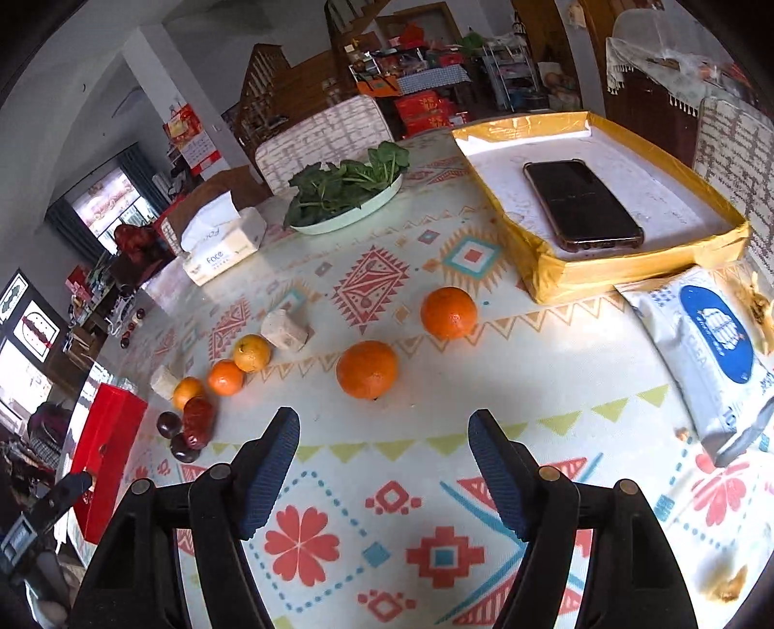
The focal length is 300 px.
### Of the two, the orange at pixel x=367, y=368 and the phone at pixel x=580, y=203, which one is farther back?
The phone is further.

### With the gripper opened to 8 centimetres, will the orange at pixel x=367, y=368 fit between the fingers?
Yep.

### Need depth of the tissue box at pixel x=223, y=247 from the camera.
Approximately 40.4 centimetres.

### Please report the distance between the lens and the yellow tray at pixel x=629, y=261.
12.6 centimetres, roughly.

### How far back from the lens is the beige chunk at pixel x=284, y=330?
That's 22.5 centimetres.

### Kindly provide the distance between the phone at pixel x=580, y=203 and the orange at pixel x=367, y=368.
That's roughly 23.0 centimetres.

